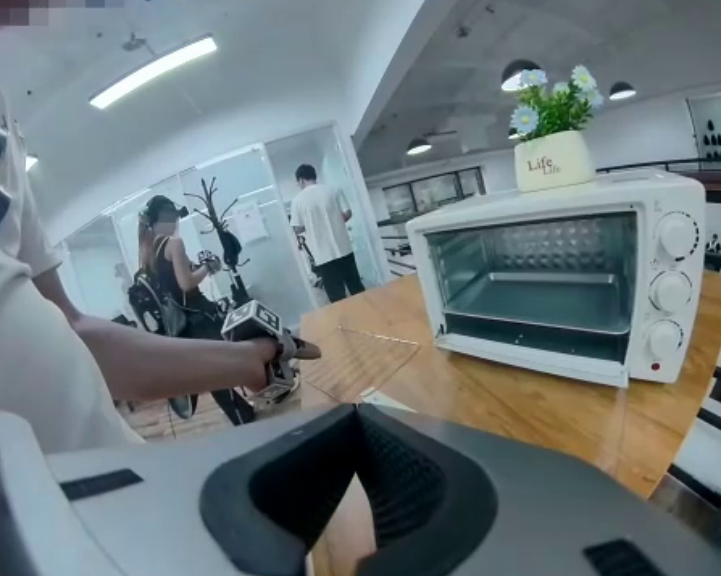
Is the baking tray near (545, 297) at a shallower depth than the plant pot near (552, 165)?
No.

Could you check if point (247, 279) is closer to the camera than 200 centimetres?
No.

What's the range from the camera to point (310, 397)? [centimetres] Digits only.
47.1

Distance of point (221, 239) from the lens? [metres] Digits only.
1.653

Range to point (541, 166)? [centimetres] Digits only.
28.6

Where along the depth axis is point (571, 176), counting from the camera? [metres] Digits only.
0.259

